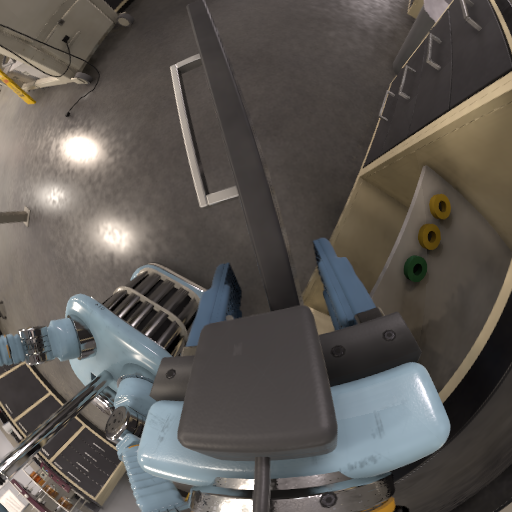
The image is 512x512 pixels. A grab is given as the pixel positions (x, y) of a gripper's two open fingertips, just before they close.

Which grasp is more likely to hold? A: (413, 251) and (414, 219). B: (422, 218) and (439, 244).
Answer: B

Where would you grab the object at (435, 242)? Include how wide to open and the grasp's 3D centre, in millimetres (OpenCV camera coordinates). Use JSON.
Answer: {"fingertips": [[426, 253], [429, 219]], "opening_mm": 81, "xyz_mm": [400, -46, 397]}

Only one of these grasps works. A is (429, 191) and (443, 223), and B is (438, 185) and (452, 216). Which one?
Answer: A

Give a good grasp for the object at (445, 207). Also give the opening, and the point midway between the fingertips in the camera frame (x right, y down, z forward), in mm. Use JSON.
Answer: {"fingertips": [[436, 189], [440, 223]], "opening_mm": 82, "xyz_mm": [434, -117, 381]}

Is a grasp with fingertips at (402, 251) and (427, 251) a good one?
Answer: No

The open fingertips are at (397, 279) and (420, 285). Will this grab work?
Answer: No

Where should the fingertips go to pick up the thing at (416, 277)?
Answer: [[408, 284], [419, 251]]

